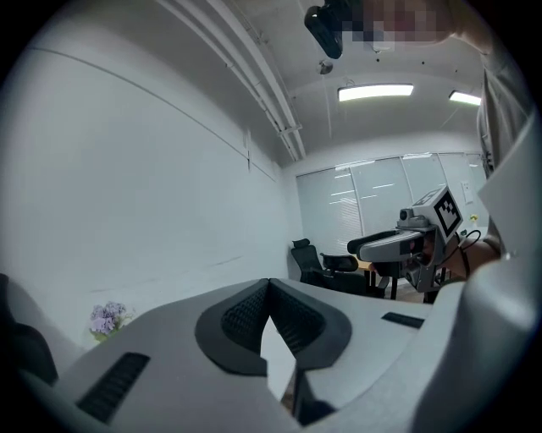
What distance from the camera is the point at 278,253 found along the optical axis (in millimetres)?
1631

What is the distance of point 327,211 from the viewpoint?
2076mm

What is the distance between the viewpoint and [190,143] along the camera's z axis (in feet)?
2.23

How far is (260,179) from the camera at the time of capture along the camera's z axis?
1.52 meters

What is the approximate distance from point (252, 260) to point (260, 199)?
681 mm

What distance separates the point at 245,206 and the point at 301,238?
1.38 meters

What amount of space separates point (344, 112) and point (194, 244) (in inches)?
118.86

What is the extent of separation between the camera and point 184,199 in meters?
0.63

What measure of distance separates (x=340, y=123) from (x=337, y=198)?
1.56 meters

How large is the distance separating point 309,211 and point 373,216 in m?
1.08

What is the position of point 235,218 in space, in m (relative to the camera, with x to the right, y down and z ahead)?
(-0.276, 0.012, 1.015)

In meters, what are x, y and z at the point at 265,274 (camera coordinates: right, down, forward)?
(-0.046, 0.601, 1.264)

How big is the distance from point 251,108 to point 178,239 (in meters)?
2.09

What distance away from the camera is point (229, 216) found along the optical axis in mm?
943

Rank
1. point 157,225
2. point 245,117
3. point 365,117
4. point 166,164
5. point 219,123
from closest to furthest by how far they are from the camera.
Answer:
1. point 157,225
2. point 166,164
3. point 219,123
4. point 245,117
5. point 365,117

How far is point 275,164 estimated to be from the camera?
7.123 ft

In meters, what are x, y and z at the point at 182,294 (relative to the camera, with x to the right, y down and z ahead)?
(-0.443, 0.395, 0.514)

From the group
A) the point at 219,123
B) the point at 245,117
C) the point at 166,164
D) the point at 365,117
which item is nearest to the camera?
the point at 166,164

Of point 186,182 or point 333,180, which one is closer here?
point 186,182

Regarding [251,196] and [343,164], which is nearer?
[251,196]

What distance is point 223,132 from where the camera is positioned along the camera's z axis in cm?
98.4

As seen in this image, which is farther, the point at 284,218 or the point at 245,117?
the point at 284,218

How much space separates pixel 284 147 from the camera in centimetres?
244.4
